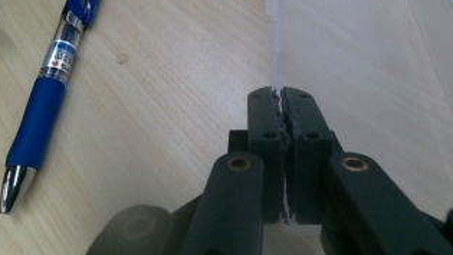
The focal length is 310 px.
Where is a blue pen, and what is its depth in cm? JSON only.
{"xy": [29, 147], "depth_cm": 12.0}
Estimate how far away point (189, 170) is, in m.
0.12
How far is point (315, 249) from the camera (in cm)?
10.0
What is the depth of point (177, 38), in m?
0.15
